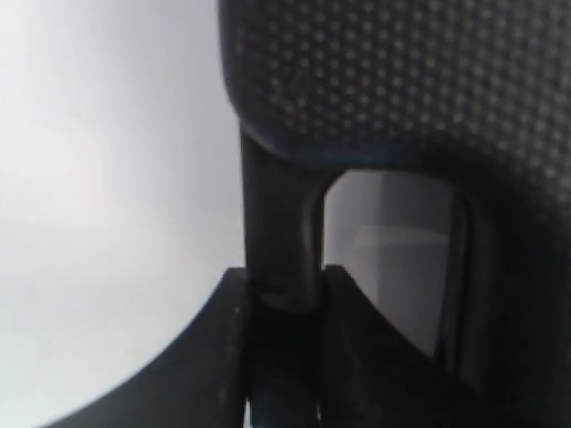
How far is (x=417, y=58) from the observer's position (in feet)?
0.226

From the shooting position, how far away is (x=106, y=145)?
14.7 centimetres

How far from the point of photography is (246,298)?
0.100 metres

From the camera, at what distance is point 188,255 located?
15.5 centimetres

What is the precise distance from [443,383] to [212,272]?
0.301ft

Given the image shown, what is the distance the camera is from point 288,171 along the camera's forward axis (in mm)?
92

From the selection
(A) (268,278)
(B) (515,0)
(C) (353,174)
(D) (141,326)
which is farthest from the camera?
(D) (141,326)

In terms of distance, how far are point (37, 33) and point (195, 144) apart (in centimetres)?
4.9

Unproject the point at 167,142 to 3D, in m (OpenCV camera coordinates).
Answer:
(-0.031, -0.019, 0.143)

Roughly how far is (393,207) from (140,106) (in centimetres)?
7.1

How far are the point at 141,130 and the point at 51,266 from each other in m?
0.054

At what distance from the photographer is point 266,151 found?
0.091 metres

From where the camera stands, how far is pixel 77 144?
0.148m

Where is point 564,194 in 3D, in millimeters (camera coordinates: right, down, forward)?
(38, -3, 74)

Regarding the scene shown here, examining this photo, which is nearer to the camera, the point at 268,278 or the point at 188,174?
the point at 268,278

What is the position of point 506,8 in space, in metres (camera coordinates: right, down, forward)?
(0.027, -0.025, 0.066)

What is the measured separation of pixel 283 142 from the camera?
76mm

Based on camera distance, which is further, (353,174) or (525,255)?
(353,174)

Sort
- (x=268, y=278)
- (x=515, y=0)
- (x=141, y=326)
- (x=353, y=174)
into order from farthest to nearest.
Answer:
(x=141, y=326) > (x=353, y=174) > (x=268, y=278) > (x=515, y=0)

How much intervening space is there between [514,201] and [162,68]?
0.094 metres

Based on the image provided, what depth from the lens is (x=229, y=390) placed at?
71 millimetres

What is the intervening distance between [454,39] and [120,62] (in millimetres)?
96
